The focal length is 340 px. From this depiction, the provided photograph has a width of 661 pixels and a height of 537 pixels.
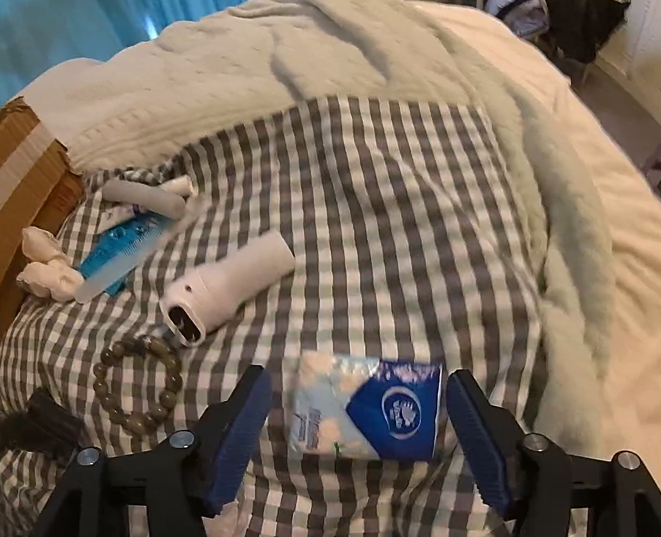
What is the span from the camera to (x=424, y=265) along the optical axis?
8.00 inches

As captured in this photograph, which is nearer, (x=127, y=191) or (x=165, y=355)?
(x=165, y=355)

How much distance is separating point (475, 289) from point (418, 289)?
0.114 feet

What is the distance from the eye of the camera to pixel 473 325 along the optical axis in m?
0.18

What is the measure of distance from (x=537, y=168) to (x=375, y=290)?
0.608 ft

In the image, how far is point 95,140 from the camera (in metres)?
0.31

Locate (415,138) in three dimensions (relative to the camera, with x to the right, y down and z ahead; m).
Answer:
(0.065, -0.103, 0.250)

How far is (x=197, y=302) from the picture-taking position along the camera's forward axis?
0.19 m

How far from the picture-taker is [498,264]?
0.19 metres

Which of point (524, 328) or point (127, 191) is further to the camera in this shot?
point (127, 191)

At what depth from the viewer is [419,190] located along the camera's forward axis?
0.22 m

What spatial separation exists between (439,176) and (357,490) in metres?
0.21

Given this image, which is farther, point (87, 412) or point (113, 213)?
point (113, 213)

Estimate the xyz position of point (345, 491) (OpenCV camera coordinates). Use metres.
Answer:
(0.006, 0.115, 0.150)

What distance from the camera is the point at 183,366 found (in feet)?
0.61

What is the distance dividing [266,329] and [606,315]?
0.774ft

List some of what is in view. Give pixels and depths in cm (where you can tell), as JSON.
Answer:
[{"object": "bead bracelet", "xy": [141, 384]}, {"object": "white lacy cloth", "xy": [46, 267]}, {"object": "pale green blanket", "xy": [305, 39]}, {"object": "grey tube", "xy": [143, 197], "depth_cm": 25.9}, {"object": "blue comb pack", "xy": [121, 250], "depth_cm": 25.0}]

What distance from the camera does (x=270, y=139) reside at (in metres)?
0.28
